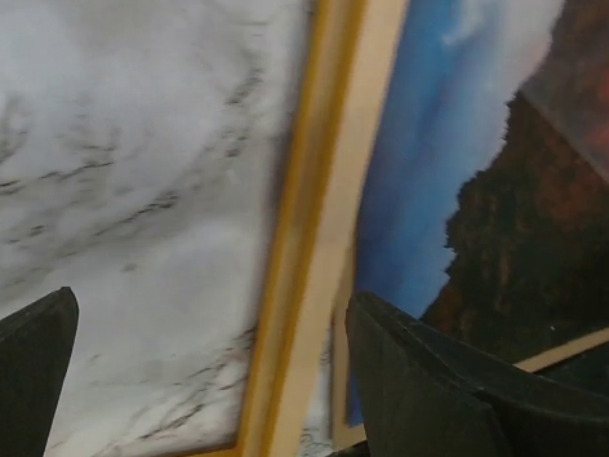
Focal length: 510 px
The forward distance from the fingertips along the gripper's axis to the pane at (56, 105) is 5 cm.
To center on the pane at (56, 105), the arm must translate left.
